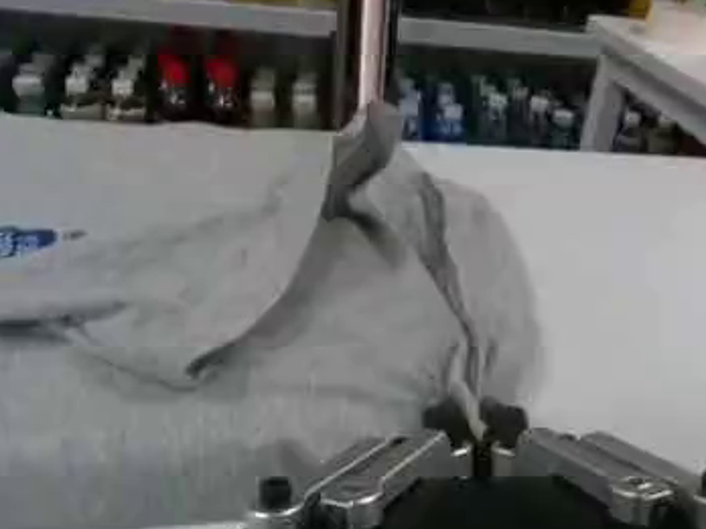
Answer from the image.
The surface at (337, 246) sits 307 millimeters from the camera.
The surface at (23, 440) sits 212 millimeters from the camera.
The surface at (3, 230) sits 316 millimeters from the camera.
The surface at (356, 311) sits 271 millimeters from the camera.
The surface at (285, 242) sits 305 millimeters from the camera.
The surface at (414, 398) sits 229 millimeters from the camera.
